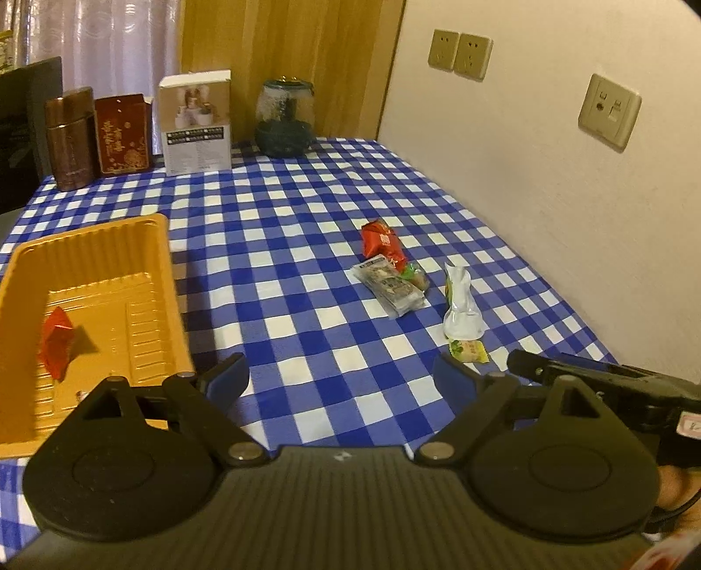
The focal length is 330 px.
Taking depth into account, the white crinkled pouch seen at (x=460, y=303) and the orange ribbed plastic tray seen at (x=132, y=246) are 39.4 cm apart.
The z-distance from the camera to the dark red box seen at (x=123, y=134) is 47.7 cm.
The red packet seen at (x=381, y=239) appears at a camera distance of 42.3 cm.
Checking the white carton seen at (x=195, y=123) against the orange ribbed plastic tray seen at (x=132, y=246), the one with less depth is the orange ribbed plastic tray.
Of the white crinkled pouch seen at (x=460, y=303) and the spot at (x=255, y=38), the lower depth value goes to the white crinkled pouch seen at (x=460, y=303).
